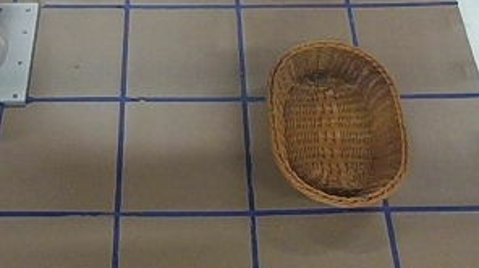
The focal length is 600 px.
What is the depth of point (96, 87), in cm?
119.5
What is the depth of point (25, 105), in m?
1.180
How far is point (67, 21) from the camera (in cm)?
128.2
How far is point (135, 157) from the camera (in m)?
1.118
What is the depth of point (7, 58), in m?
1.213
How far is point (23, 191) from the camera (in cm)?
108.8
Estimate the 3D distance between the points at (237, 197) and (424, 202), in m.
0.335
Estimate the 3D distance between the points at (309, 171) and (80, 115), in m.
0.451
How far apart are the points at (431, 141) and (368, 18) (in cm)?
30.9
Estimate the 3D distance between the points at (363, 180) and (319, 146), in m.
0.099
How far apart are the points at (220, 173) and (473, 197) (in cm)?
45.4
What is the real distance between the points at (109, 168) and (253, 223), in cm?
28.2
